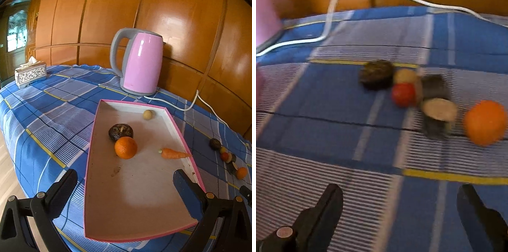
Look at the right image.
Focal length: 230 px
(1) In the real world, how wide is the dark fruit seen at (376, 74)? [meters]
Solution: 0.040 metres
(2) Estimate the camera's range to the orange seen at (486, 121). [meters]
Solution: 0.175 metres
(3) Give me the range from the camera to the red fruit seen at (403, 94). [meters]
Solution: 0.225 metres
